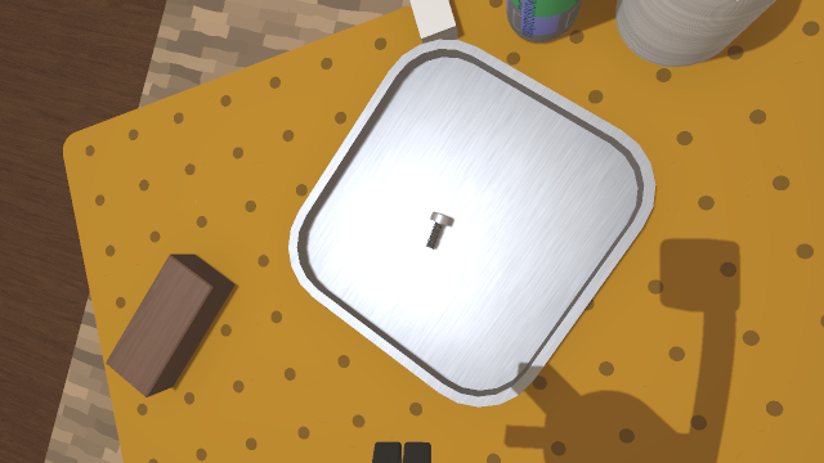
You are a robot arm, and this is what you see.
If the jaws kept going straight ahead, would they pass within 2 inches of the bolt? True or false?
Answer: true
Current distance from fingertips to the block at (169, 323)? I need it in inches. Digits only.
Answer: 11.2
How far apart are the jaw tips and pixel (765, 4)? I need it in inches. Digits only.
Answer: 11.8
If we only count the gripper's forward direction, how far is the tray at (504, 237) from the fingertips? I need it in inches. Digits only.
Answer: 8.1
